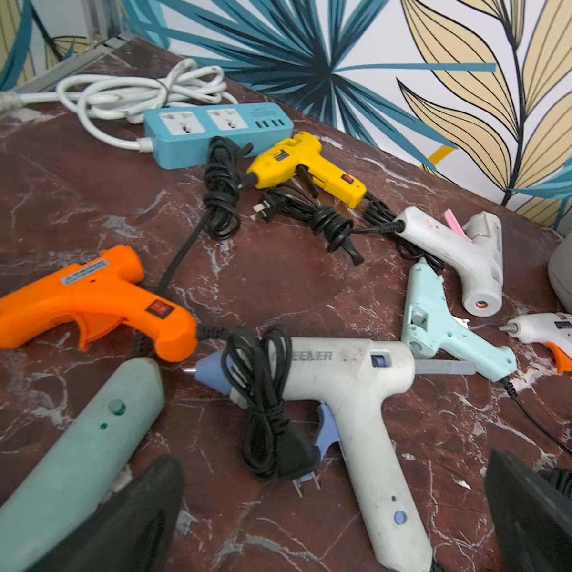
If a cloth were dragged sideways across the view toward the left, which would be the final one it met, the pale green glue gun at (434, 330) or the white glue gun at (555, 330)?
The pale green glue gun.

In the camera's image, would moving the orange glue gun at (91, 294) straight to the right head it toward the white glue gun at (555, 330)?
Yes.

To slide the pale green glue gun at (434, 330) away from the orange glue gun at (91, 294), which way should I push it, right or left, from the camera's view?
Right.

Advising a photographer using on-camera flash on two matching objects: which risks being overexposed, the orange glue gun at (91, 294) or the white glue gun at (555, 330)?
The orange glue gun.

